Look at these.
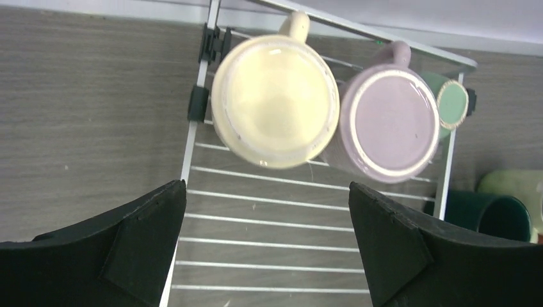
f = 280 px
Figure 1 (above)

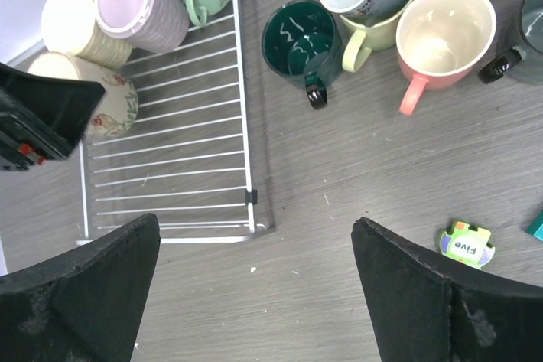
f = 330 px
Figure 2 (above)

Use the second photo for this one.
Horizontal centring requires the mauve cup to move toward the right.
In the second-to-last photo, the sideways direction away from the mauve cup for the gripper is left.
